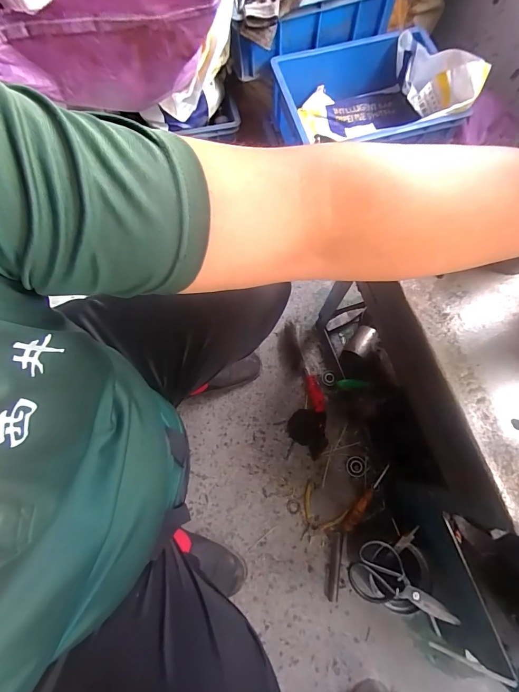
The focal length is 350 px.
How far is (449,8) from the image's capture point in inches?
41.40

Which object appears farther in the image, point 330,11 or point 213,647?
point 330,11

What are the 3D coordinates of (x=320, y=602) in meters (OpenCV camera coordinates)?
(0.134, 0.563, 0.777)

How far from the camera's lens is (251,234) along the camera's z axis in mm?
221

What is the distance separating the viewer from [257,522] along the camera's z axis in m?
0.82

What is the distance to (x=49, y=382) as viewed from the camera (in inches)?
9.84

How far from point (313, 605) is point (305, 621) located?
0.116ft

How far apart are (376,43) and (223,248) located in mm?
965

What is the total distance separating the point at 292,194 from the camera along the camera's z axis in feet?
0.71

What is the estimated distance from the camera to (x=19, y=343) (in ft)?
0.70

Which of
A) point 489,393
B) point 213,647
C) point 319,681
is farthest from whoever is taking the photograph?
point 319,681

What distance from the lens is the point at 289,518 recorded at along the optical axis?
0.83 m

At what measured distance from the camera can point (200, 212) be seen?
0.21m

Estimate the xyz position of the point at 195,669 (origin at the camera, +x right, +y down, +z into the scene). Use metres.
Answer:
(-0.070, 0.355, 0.389)

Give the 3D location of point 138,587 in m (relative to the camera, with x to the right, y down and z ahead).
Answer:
(-0.150, 0.300, 0.440)

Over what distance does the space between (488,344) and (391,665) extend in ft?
2.39

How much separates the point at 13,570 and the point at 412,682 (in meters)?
0.90

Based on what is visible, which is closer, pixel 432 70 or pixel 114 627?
pixel 114 627

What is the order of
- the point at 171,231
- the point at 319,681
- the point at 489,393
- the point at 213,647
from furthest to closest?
the point at 319,681 → the point at 489,393 → the point at 213,647 → the point at 171,231

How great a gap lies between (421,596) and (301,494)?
0.29 m

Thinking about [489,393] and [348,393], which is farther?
[348,393]

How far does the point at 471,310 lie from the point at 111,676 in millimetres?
627

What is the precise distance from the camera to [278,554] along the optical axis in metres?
0.81
